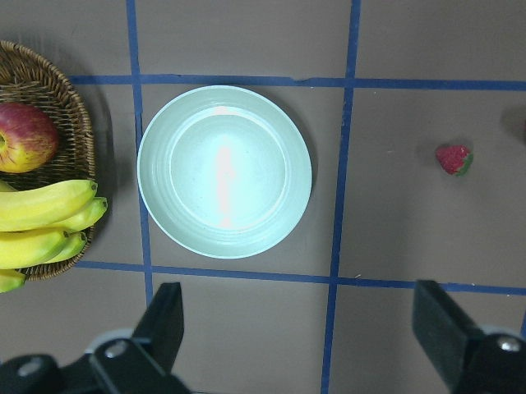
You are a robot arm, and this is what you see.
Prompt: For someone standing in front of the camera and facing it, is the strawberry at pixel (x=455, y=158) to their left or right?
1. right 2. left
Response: 2.

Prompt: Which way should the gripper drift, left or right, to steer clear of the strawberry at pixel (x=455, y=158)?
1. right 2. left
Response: 2.

